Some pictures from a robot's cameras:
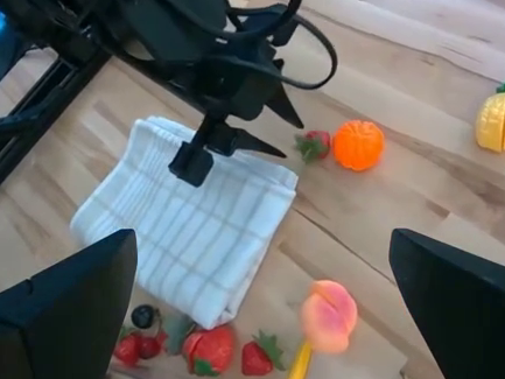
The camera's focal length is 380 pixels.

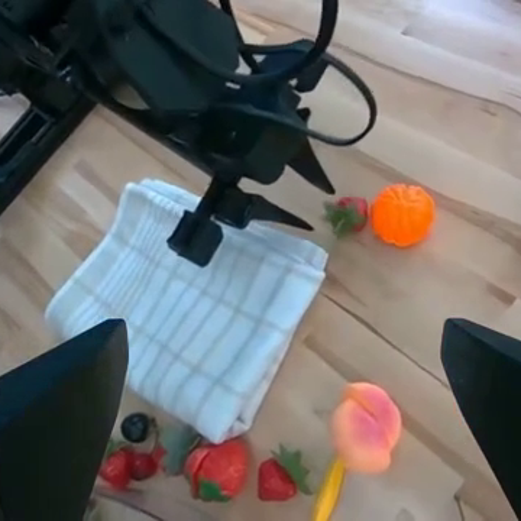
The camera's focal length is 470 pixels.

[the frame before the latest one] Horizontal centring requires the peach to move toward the left.
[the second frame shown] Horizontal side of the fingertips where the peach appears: right
